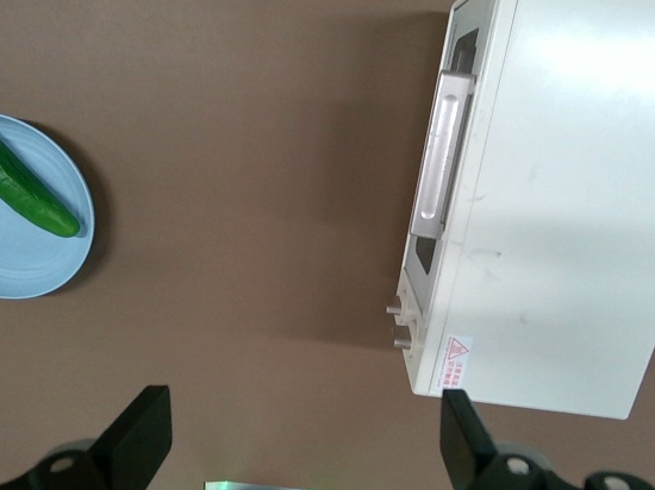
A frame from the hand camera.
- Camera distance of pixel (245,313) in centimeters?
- 61.4 cm
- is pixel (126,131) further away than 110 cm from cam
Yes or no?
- No
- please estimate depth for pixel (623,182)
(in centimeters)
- 34.7 cm
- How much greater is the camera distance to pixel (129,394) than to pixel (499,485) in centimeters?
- 56.4 cm
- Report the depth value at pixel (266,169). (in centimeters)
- 55.5 cm
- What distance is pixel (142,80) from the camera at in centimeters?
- 52.4 cm
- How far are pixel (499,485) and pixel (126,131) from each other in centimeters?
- 55.7 cm
